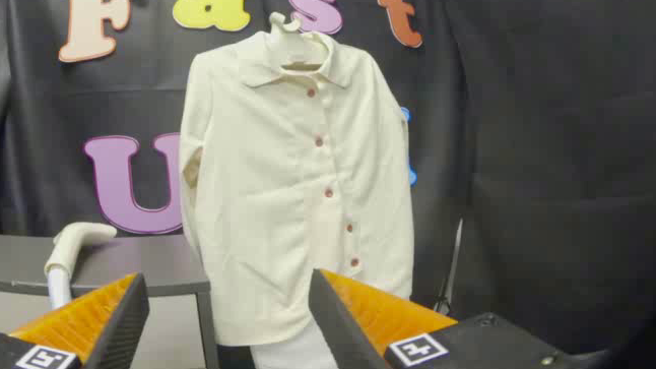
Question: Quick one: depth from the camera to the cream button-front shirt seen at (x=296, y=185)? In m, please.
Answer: Depth: 0.543 m.

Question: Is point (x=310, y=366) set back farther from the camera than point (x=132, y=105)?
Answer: No

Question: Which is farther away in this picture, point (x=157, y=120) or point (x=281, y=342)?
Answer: The more distant is point (x=157, y=120).

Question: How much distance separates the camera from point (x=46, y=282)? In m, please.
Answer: Estimated at 0.270 m.

